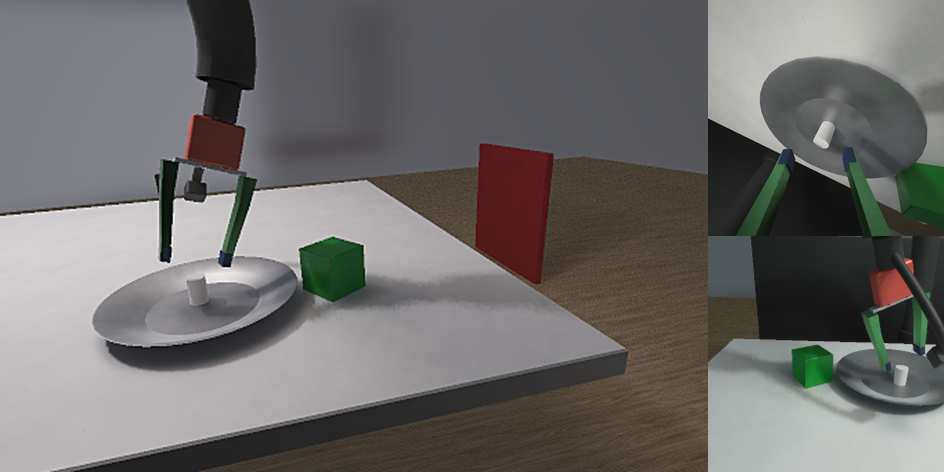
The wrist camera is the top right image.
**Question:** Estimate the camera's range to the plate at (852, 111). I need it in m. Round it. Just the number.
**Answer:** 0.13

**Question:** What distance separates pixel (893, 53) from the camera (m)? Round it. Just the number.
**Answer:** 0.08

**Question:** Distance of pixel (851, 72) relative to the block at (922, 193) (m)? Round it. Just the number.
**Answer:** 0.18

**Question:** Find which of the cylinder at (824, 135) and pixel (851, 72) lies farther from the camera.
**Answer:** cylinder at (824, 135)

